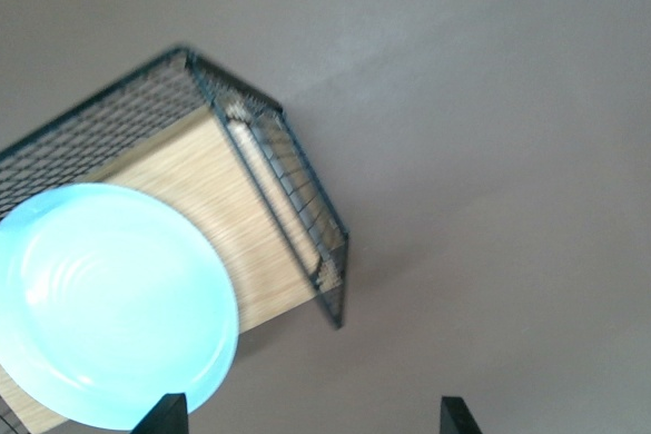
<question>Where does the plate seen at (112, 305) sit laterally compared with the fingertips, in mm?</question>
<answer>For the fingers to line up with the plate seen at (112, 305), the hand should shift 159 mm left.</answer>
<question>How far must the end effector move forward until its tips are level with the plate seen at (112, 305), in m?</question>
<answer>Projected onto the approach axis, the distance from the fingertips to the plate seen at (112, 305) comes to 0.153 m.</answer>
